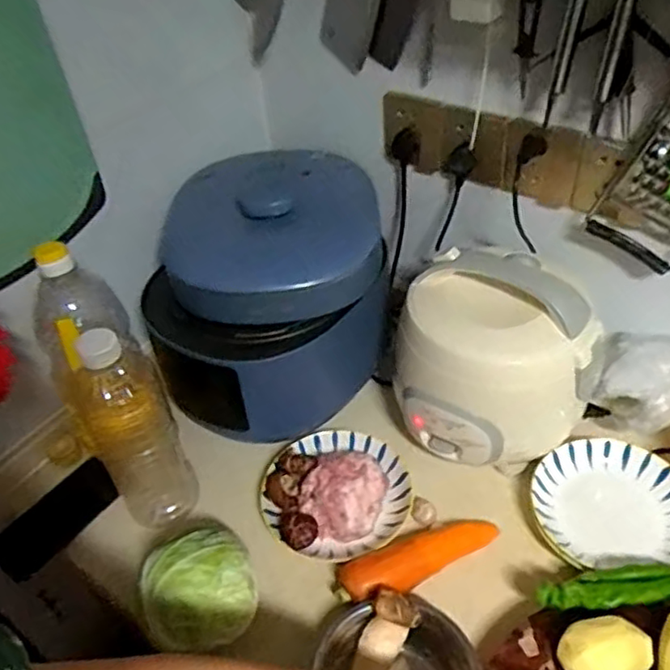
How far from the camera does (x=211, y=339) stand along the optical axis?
0.730 m

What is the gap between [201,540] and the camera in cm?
63.6

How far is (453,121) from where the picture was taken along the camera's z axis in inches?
30.95

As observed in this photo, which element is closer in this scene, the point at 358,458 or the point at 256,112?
the point at 358,458

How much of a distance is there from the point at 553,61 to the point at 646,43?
84mm

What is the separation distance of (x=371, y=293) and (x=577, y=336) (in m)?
0.230

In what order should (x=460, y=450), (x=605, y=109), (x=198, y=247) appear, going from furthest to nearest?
(x=198, y=247) > (x=460, y=450) > (x=605, y=109)

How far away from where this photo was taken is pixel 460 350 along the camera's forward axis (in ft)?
2.273

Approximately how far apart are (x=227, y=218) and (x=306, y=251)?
101 millimetres

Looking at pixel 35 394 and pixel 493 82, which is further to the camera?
pixel 35 394

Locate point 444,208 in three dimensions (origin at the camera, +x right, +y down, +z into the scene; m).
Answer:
(0.147, -0.170, 0.868)

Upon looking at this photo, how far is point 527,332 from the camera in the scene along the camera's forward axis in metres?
0.682

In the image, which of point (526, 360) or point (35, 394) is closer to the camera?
point (526, 360)

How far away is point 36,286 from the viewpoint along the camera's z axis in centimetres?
74.0

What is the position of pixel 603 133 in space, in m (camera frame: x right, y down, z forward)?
(0.286, -0.214, 0.689)

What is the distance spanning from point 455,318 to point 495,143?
22.0 cm

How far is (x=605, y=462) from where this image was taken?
758 mm

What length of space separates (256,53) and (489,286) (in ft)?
1.501

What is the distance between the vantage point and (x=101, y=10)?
2.487ft

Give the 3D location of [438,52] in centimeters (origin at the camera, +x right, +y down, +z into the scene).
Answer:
(11.9, -32.5, 74.3)

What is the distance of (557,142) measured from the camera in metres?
0.718

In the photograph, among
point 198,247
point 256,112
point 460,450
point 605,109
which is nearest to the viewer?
point 605,109

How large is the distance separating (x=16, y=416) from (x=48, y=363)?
8.5cm
